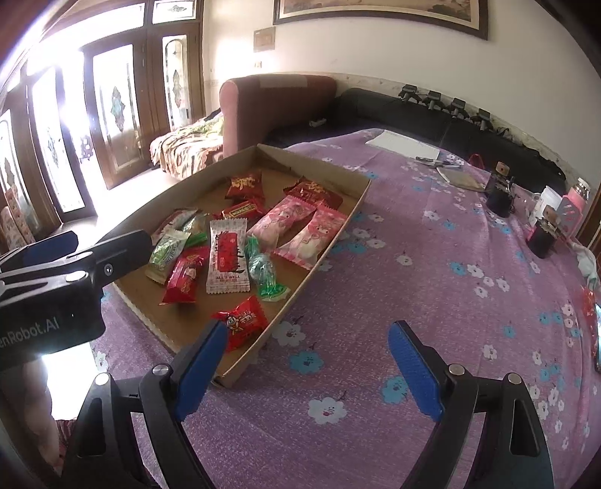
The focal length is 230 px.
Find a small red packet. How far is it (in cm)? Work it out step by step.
Pixel: (244, 327)
Opposite edges: (233, 308), (248, 340)
Apparent size = √((248 - 233)² + (340 - 308)²) = 35 px
Real size ≈ 2.6 cm
Depth = focal length × real size / apparent size = 230 × 2.6 / 35 = 17.1 cm
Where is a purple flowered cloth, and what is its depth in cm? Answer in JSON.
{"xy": [432, 263], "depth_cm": 24.1}
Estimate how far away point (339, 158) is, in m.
0.42
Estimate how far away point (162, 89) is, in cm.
187.2
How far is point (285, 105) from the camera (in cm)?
126.0
